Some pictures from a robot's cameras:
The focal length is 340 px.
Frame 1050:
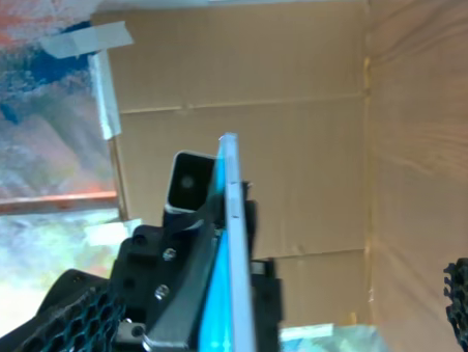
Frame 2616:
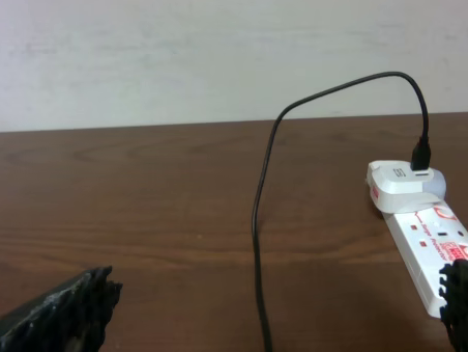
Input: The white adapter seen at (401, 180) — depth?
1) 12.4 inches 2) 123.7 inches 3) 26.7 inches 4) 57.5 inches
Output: 1
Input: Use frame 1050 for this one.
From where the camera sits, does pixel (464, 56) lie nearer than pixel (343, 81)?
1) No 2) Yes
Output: 2
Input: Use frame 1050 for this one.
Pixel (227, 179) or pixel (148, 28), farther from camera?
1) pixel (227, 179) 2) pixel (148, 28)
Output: 2
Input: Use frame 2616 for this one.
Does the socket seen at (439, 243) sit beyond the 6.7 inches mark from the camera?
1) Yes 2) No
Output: 1
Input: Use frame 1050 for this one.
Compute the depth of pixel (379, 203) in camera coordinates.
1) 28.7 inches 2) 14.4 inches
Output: 1
